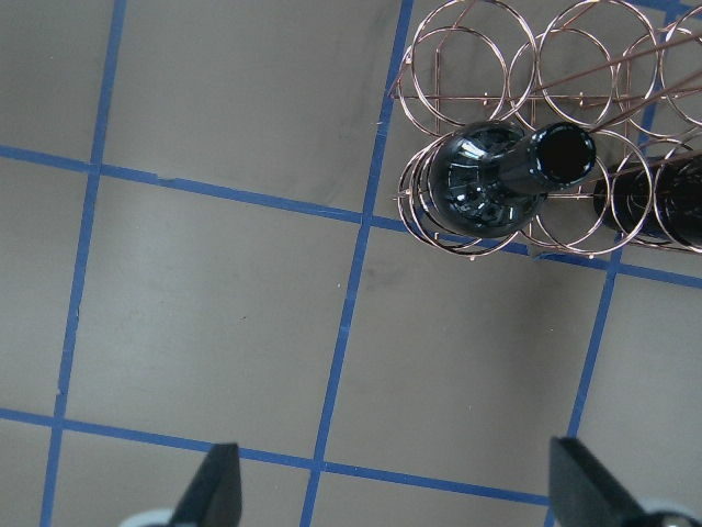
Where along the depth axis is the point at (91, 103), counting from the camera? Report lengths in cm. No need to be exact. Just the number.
44

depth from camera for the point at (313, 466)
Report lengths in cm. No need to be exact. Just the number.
48

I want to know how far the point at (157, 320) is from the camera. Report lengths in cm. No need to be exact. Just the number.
46

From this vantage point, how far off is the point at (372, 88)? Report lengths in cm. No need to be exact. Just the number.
45

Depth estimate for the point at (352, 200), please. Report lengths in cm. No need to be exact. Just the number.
46

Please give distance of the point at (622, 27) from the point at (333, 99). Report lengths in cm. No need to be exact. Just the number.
27

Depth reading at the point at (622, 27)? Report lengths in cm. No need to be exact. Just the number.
45

